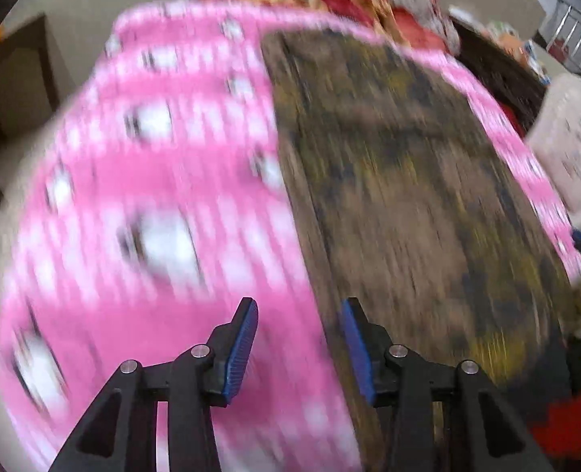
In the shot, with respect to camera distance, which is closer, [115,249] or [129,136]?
[115,249]

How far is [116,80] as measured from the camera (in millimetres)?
198

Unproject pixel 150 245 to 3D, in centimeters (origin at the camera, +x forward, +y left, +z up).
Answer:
(13.6, 8.7, -0.5)

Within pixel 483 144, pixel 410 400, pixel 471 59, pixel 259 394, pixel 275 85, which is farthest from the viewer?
pixel 471 59

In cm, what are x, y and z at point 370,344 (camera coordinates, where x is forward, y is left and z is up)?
(8.1, -2.9, -3.9)

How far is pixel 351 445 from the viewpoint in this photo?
0.10 meters

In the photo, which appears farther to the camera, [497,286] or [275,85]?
[275,85]

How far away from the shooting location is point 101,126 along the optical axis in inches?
6.54

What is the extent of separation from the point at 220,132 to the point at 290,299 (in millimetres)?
153

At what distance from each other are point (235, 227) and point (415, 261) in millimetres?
137

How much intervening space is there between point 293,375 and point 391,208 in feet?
0.50

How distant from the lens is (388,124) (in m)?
0.26

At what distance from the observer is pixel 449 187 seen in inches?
8.98

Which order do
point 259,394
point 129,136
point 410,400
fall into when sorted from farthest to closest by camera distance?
point 129,136 > point 259,394 > point 410,400

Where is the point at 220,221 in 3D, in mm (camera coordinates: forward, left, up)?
(157, 45, 9)

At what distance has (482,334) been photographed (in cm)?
14.8

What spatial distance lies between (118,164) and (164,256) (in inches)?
3.63

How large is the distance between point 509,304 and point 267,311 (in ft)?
0.73

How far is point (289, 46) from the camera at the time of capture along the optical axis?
0.877ft

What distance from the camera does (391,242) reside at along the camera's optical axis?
0.18 meters

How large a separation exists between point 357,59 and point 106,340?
0.44 m

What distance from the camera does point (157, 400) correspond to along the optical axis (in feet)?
0.20

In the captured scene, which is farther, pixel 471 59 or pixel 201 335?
pixel 471 59
